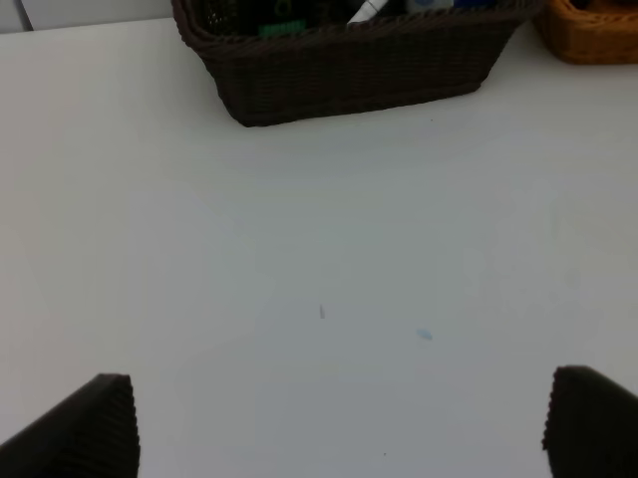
| depth at the surface at (393, 327) | 42.3 centimetres |
| the surface at (95, 20) observed depth | 61.2 centimetres |
| viewer distance to the surface at (168, 404) | 38.8 centimetres |
| dist the surface at (168, 404) to the surface at (393, 327) | 15.8 centimetres |
| the surface at (382, 68) distance to camera | 50.4 centimetres |
| the surface at (117, 279) camera distance | 44.1 centimetres |
| depth to the surface at (542, 394) | 39.7 centimetres |
| the surface at (256, 232) depth from viewpoint | 46.8 centimetres |
